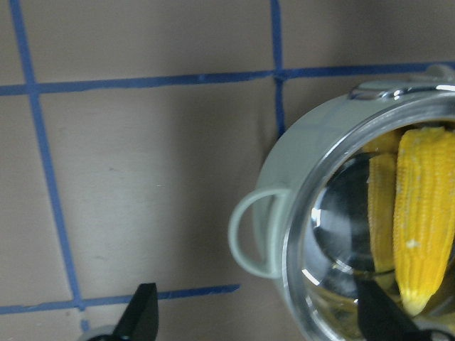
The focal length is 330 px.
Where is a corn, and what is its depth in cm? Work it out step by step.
Location: (424, 214)
Edges: (424, 128), (424, 307)
Size in the image = 307 - 128 = 179 px
Real size ≈ 16.3 cm
Depth = focal length × real size / size in the image = 330 × 16.3 / 179 = 30.1 cm
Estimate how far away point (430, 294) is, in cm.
29.8
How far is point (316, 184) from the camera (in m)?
0.23
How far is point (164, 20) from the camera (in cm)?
31.9
